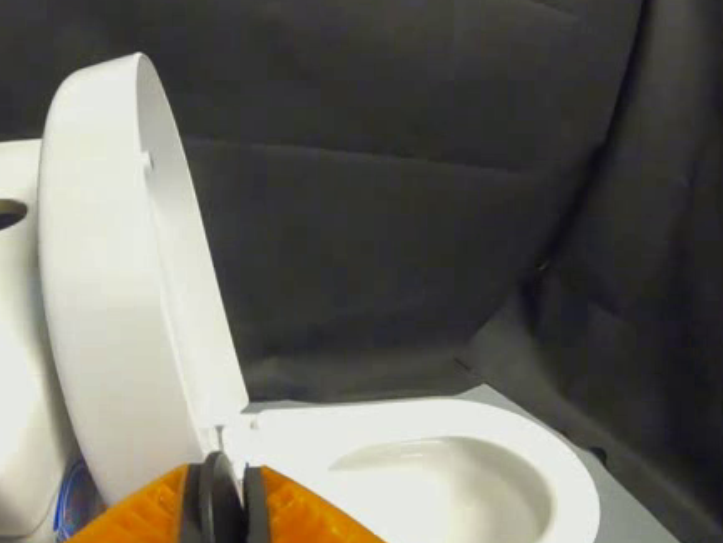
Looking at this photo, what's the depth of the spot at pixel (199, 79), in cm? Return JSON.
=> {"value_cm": 69.9}
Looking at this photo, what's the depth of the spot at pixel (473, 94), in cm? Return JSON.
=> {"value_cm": 91.6}
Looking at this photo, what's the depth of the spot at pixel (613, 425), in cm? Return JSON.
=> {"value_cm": 121.5}
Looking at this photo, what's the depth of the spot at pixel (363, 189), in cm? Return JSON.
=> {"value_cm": 92.0}
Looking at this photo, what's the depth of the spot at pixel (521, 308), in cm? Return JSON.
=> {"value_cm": 137.3}
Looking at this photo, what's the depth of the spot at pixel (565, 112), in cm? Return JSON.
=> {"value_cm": 104.4}
